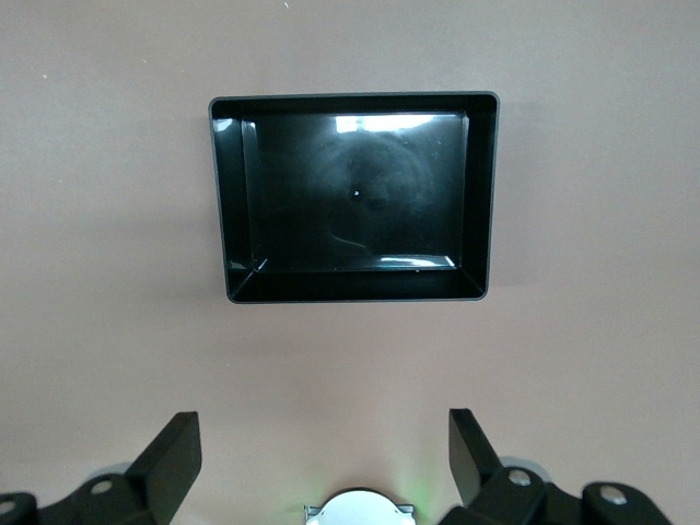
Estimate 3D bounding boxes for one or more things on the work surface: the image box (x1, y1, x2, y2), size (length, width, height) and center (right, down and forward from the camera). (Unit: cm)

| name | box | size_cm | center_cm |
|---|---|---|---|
| black plastic tray | [210, 92, 499, 303] | [33.1, 24.8, 8.4] | [0.7, -8.3, 54.7] |

